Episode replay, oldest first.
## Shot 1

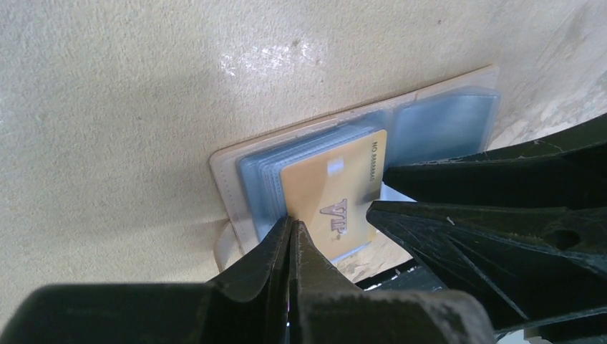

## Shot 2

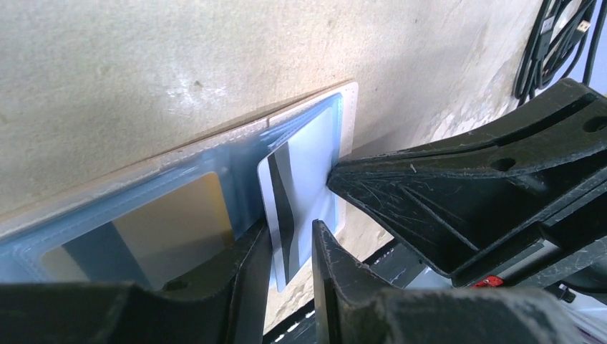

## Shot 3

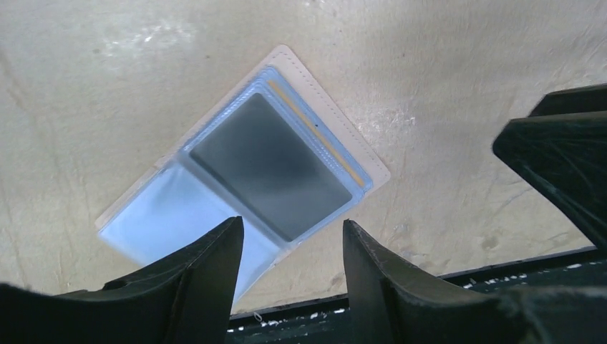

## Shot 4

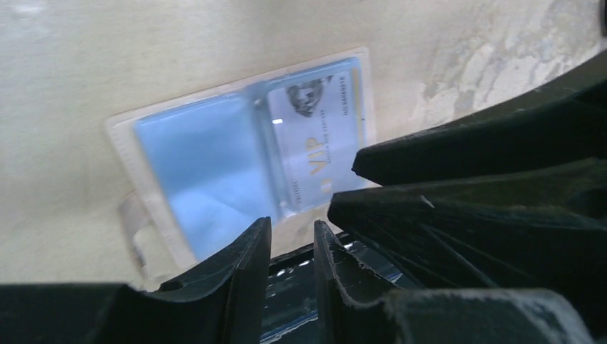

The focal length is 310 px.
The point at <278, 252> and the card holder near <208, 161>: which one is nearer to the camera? the card holder near <208, 161>
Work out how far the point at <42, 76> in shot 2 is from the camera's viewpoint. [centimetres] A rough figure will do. approx. 7 centimetres
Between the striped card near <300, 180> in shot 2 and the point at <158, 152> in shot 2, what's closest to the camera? the point at <158, 152> in shot 2
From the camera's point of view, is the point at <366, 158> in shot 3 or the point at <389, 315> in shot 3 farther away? the point at <366, 158> in shot 3
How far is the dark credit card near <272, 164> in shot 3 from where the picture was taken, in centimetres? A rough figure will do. approx. 19 centimetres
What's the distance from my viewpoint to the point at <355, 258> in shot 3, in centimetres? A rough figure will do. approx. 10 centimetres
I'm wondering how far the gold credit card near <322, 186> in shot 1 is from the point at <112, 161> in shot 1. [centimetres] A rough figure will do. approx. 9 centimetres
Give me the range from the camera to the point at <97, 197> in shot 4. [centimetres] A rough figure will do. approx. 16 centimetres
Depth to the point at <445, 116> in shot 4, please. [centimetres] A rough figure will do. approx. 26 centimetres
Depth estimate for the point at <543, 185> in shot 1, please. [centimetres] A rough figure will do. approx. 14 centimetres
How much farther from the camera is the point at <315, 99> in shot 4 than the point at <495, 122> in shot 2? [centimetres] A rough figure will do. 4 centimetres
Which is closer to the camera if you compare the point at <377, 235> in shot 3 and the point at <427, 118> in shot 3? the point at <427, 118> in shot 3
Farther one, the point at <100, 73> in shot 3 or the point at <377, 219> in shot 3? the point at <377, 219> in shot 3
